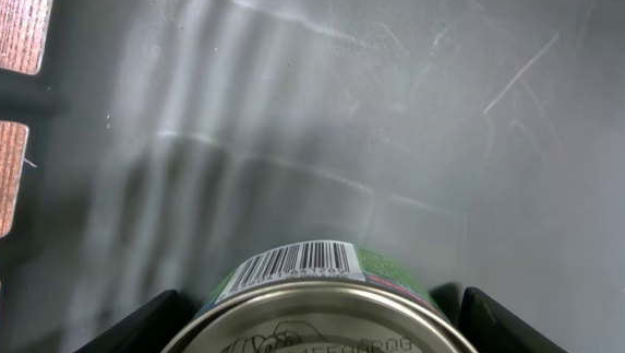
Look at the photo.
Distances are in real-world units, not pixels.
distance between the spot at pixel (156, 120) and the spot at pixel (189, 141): 0.4 inches
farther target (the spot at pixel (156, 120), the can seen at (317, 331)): the spot at pixel (156, 120)
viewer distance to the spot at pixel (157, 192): 3.8 inches
